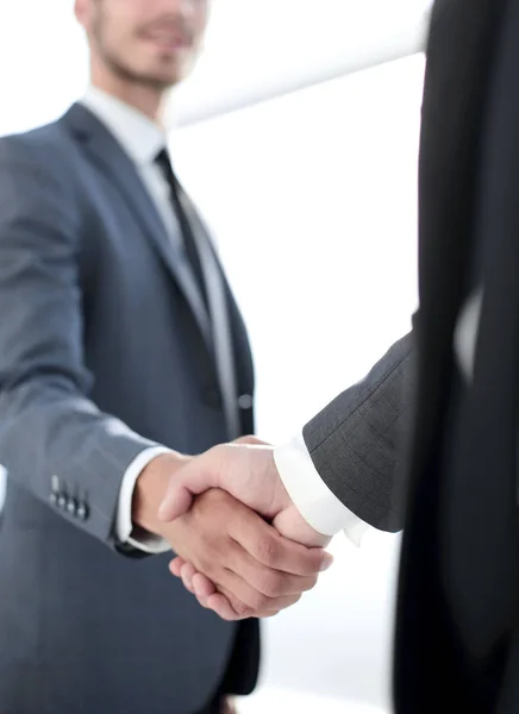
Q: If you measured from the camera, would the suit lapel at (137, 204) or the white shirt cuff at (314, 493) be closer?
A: The white shirt cuff.
